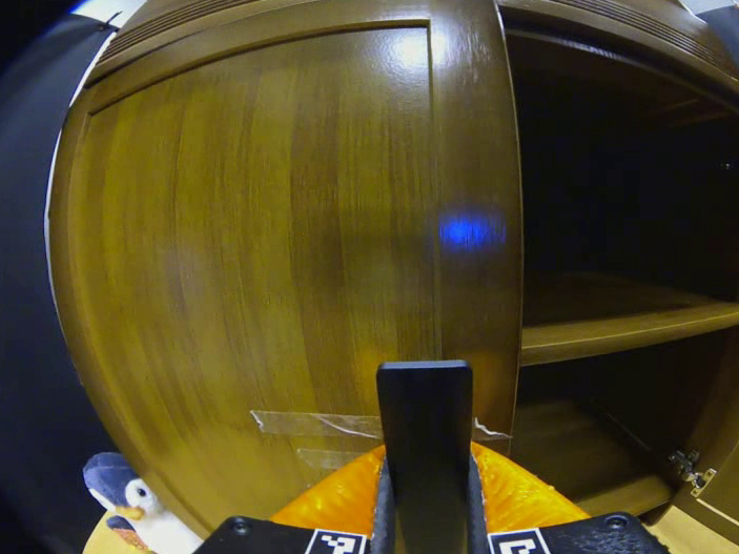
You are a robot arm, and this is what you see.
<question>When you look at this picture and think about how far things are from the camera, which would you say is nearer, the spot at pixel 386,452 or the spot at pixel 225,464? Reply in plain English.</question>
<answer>The spot at pixel 386,452 is nearer.</answer>
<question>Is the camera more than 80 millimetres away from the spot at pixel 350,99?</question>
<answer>Yes.</answer>
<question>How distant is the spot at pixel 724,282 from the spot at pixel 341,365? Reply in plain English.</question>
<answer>Roughly 335 millimetres in a straight line.</answer>
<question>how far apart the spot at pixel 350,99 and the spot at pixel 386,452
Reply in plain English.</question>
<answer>About 156 millimetres, straight-line.</answer>
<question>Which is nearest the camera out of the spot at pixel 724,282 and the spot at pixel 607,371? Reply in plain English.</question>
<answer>The spot at pixel 724,282, I think.</answer>
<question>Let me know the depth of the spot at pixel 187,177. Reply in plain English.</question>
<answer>That's 133 millimetres.</answer>
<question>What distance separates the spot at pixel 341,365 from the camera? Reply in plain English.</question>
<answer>145 millimetres or so.</answer>
